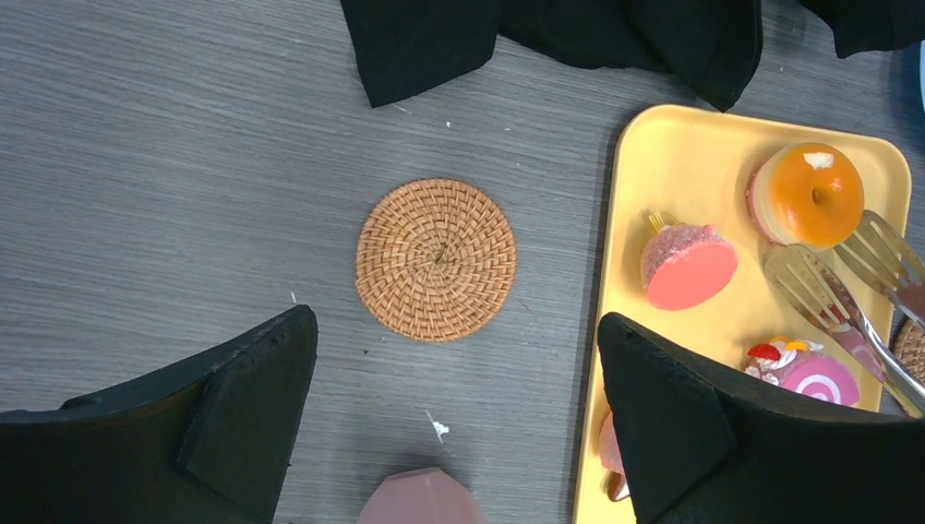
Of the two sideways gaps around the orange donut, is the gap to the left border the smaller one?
No.
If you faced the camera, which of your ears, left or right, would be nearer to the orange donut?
Left.
